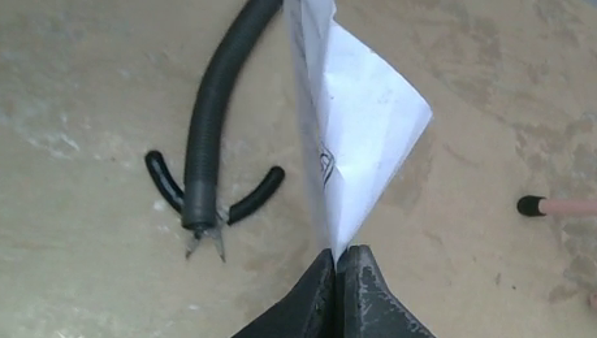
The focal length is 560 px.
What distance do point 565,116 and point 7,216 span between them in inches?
19.15

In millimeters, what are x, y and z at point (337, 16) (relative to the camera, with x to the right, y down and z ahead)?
(37, -139, 506)

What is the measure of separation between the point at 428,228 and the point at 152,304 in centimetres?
22.3

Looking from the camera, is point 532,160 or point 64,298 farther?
point 532,160

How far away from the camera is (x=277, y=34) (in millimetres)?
489

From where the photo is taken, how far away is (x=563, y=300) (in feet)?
1.554

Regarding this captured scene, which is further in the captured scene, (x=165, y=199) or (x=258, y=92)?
(x=258, y=92)

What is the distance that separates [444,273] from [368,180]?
0.340 metres

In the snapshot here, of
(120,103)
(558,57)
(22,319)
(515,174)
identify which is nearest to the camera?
(22,319)

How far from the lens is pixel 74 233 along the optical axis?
1.356 feet

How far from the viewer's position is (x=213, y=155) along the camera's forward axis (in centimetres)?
42.3

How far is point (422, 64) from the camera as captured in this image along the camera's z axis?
0.511 m

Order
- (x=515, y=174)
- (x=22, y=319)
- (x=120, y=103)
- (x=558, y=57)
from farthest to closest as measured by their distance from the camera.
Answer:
(x=558, y=57), (x=515, y=174), (x=120, y=103), (x=22, y=319)

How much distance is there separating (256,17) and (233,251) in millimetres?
189

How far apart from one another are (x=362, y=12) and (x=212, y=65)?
0.508ft

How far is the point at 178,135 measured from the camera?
446 millimetres

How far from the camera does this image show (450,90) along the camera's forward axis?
0.510 m

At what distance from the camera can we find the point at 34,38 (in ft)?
1.462

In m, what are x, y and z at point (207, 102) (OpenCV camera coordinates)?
(-0.067, -0.051, 0.435)

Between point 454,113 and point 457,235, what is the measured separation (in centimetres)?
11.4

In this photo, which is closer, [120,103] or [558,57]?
[120,103]

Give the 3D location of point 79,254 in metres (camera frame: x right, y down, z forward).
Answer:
(-0.149, 0.059, 0.410)

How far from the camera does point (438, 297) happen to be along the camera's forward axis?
45.1 centimetres
